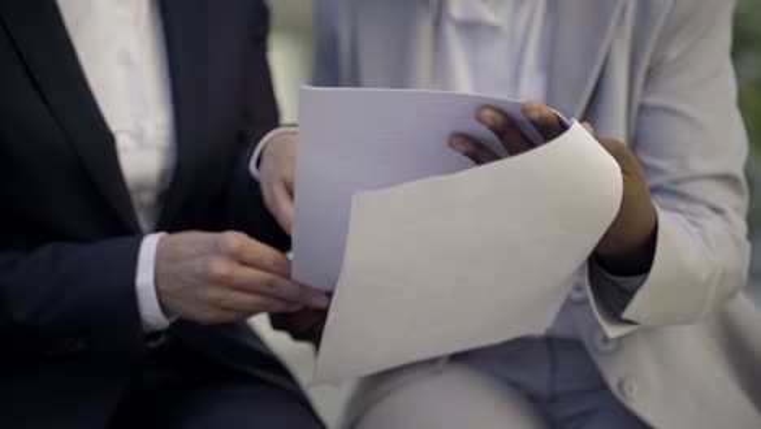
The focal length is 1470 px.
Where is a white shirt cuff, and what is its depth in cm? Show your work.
Location: (148, 286)
Edges: (145, 236), (152, 332)
Span in the image = sqrt((152 - 145)^2 + (332 - 236)^2) = 96 px
Real span ≈ 8.5 cm
Depth = focal length * real span / span in the image = 1470 * 8.5 / 96 = 130.2 cm
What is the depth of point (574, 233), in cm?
122.0
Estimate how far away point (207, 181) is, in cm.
143.7
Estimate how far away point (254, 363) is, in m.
1.46
